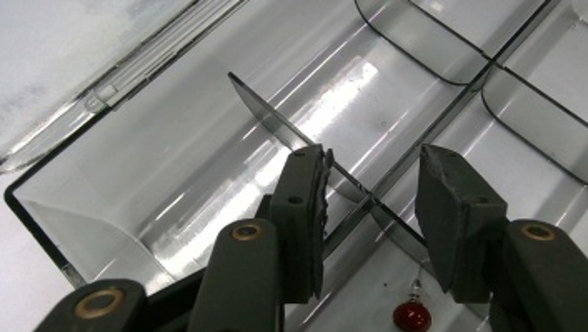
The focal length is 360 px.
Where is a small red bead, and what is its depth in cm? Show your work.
Location: (412, 314)
Endpoints: (393, 316), (430, 316)
Size in the image = 430 - 393 = 37 px
Physical size ~ 1.1 cm
Depth = focal length * physical size / size in the image = 360 * 1.1 / 37 = 10.7 cm
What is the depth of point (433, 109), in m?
0.14
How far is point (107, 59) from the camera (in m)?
0.15
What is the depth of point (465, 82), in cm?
13.3
